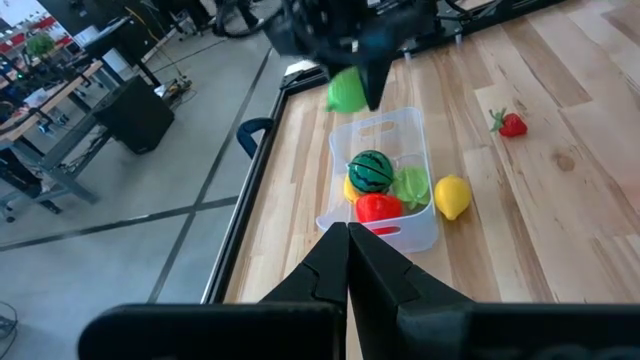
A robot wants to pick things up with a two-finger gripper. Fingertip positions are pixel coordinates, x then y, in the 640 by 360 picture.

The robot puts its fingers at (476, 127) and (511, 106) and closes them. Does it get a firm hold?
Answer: No

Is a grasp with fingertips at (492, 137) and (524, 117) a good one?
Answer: Yes

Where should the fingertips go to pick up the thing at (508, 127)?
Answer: [[489, 139], [529, 115]]

